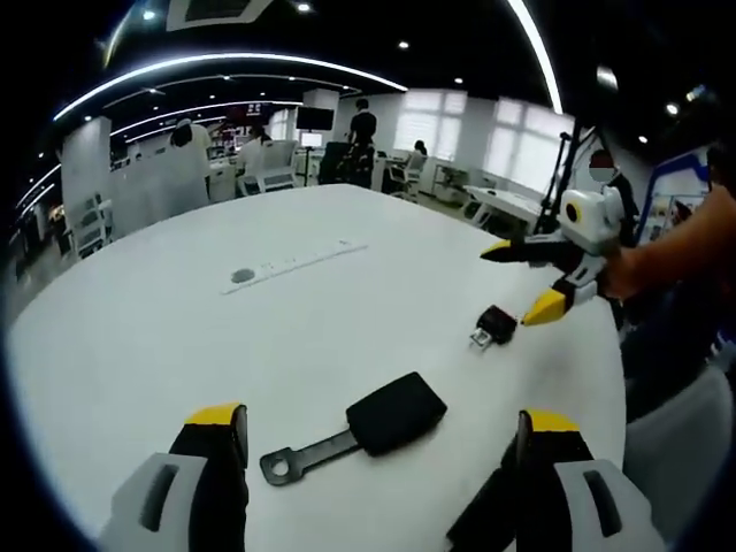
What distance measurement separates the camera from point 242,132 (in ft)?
7.457

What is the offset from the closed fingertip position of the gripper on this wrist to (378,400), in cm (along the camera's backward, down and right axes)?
(-6.9, 2.6, -0.6)

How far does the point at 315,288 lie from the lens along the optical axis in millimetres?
344

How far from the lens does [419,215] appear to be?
2.429ft

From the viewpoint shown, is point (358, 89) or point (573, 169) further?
point (358, 89)

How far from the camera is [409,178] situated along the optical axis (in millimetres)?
3531

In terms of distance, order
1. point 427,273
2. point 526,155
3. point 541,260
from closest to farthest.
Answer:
point 541,260 → point 427,273 → point 526,155

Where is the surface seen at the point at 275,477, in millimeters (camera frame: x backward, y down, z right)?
(-132, 136, -79)

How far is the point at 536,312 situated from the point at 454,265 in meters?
0.287

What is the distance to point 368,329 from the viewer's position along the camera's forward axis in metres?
0.289

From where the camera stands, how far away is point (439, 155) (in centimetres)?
375.9

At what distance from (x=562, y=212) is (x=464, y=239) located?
15.43 inches

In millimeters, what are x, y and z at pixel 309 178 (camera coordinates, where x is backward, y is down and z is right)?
(-3162, -1723, -1048)

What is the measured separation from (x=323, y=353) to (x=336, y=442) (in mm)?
102

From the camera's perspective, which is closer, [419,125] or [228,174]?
[228,174]

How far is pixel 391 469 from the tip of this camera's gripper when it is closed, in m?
0.090

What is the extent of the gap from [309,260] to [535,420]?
0.398 metres

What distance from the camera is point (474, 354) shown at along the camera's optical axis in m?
0.275

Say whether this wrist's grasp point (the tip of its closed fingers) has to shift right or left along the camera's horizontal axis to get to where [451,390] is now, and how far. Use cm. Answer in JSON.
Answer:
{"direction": "right", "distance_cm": 6.8}

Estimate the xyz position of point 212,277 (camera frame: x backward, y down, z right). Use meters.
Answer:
(-0.328, -0.031, -0.277)

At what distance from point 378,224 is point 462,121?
4.113m

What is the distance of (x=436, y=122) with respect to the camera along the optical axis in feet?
11.590

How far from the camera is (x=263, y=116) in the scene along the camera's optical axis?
7.246 ft

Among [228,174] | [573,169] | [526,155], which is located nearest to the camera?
[573,169]

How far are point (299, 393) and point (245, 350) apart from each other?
0.274 ft

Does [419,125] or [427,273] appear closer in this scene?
[427,273]

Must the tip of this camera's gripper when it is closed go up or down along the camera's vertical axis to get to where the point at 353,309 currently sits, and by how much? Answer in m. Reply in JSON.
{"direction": "up", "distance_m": 0.041}
